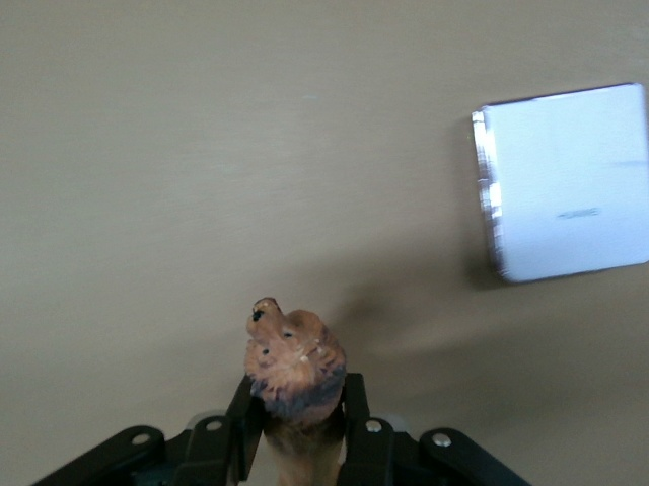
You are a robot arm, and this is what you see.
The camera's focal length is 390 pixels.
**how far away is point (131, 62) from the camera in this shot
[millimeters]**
I'd estimate 210 mm.

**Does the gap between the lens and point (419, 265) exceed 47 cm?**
No.

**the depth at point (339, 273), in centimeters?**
Around 21.3 cm.

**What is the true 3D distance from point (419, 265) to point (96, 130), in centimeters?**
Just about 19.1 cm.

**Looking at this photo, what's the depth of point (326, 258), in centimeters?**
Roughly 21.3 cm.

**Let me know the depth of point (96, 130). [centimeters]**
Estimated at 21.4 cm.

